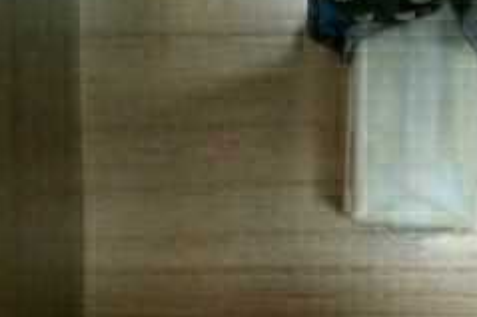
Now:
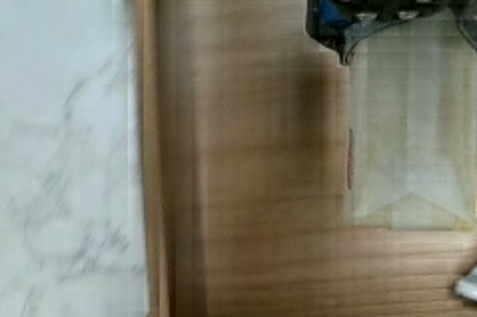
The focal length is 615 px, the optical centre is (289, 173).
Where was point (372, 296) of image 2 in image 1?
[367, 301]
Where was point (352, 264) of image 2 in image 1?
[337, 244]
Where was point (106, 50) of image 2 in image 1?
out of view
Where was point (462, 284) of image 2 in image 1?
out of view
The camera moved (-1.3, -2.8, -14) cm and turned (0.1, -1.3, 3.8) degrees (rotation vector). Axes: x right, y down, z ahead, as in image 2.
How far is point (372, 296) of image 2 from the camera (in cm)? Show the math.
Match in image 1: (367, 301)
Lens distortion: small
Corrected for the turn = (367, 301) rotated by (-0.1, 1.3, -3.8) degrees = (390, 297)
Shift in x = 390 - 372 = 18 px
Pixels from centre = 390 - 289 = 101 px
Depth = (focal length * move right - pixels from centre * move ahead) / shift = (615 * (-1.3) - 101 * (-14)) / 18 = (-799.5 - (-1414)) / 18 = 614.5 / 18 = 34.1 cm
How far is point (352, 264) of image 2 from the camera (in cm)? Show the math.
Match in image 1: (337, 244)
Lens distortion: small
Corrected for the turn = (337, 244) rotated by (-0.1, 1.3, -3.8) degrees = (356, 241)
Shift in y = 241 - 264 = -23 px
Pixels from centre = 241 - 173 = 68 px
Depth = (focal length * move down - pixels from centre * move ahead) / shift = (615 * (-2.8) - 68 * (-14)) / (-23) = (-1722 - (-952)) / (-23) = -770 / (-23) = 33.5 cm
